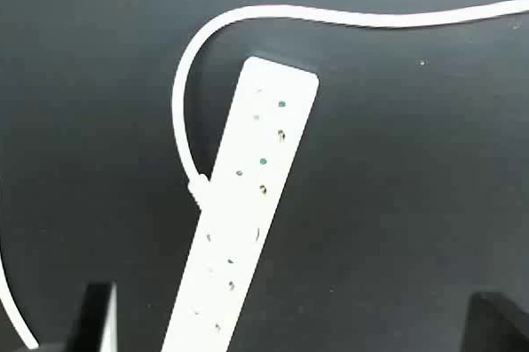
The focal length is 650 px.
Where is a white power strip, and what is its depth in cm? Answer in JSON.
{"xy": [275, 91], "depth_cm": 44.1}
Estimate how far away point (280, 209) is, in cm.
48.9
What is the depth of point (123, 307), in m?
0.56
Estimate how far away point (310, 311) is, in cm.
52.3
